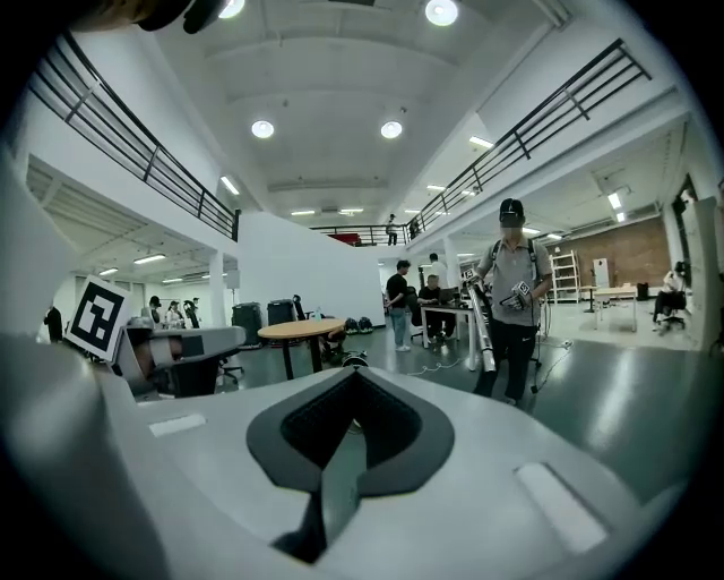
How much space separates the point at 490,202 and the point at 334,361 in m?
3.781

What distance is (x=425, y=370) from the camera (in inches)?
70.77

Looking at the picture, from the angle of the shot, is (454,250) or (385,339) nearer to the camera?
(385,339)

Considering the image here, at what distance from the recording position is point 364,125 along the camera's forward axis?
3.558 metres

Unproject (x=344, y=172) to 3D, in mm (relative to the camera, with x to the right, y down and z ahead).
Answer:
(-581, -3930, 5362)

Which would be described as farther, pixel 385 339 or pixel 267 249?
pixel 267 249

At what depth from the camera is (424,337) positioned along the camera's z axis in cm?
256.9

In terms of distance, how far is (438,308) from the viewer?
7.046 feet

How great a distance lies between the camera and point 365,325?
4.044 metres

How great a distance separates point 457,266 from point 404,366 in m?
2.906

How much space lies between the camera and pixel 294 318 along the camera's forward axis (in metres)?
3.519

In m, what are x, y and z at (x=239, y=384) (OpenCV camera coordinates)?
(-1.523, 1.252, 1.687)

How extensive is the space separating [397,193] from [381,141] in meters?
2.077

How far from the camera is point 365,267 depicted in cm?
443.6

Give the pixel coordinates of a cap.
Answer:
(513, 212)

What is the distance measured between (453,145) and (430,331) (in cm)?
475.3

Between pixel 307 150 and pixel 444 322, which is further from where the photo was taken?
pixel 307 150

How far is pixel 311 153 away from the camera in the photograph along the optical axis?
4359 mm
